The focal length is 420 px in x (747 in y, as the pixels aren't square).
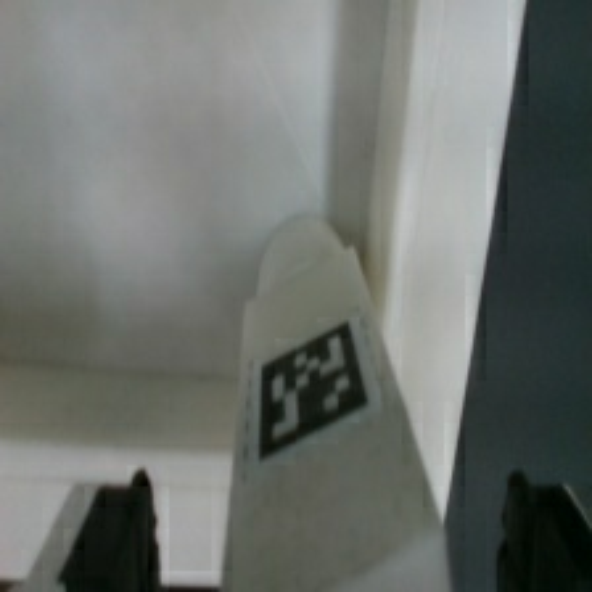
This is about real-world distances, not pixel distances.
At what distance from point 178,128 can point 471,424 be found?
0.394 ft

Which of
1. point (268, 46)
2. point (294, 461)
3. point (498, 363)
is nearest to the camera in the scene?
point (294, 461)

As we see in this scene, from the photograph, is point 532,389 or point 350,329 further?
point 532,389

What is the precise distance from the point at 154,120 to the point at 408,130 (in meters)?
0.074

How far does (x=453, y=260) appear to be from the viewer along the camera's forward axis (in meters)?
0.114

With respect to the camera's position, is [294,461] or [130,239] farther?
[130,239]

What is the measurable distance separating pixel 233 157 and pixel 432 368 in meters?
0.069

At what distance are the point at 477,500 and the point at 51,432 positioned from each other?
0.150 m

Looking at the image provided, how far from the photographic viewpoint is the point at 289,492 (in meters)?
0.069

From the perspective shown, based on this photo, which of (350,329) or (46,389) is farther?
(46,389)

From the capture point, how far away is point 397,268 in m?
0.113

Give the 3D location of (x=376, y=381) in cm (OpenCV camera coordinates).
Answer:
(1.4, 1.0, 7.9)

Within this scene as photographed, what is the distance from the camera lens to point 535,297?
0.150 m

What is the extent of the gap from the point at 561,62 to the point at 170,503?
0.473 ft

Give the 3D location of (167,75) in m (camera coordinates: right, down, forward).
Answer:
(-0.039, -0.036, 0.123)

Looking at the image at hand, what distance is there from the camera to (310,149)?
0.428 ft

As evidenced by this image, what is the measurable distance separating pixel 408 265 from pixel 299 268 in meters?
0.029

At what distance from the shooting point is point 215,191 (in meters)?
0.131

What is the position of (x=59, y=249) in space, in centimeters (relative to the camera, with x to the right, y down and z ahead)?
(-7.5, -0.7, 13.1)

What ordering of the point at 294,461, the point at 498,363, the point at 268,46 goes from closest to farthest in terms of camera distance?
the point at 294,461 < the point at 268,46 < the point at 498,363

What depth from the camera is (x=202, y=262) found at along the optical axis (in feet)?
0.444

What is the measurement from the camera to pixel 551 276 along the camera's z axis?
149 millimetres

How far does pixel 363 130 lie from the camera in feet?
0.428
